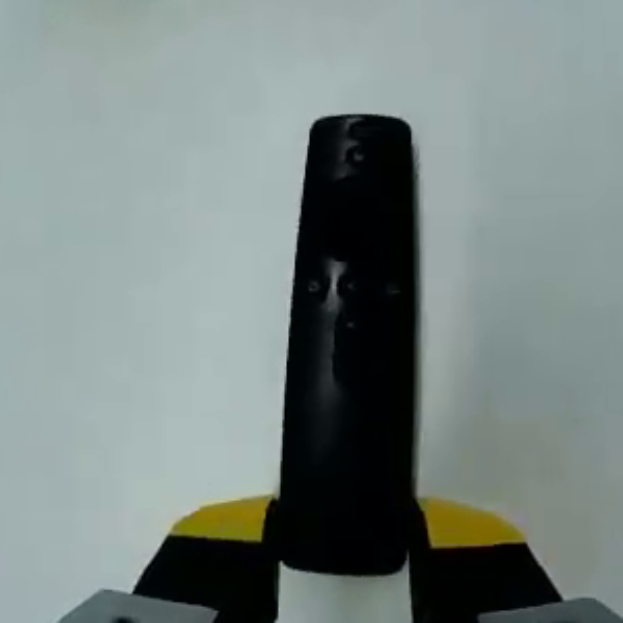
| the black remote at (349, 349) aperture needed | 3.6 cm |
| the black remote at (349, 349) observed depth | 11.7 cm |
